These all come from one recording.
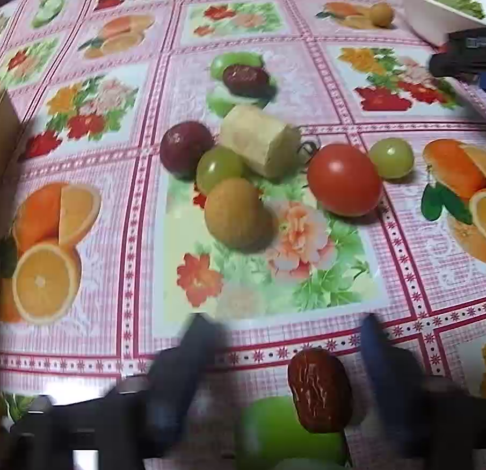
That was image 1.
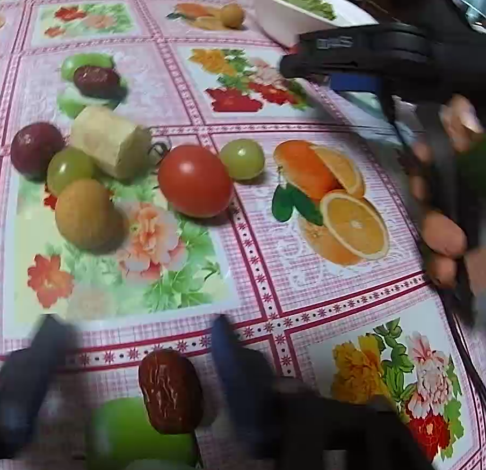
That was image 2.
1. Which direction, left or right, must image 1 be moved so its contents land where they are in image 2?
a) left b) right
a
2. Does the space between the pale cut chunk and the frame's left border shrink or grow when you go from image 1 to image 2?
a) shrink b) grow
a
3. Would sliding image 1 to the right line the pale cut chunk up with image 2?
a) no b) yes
a
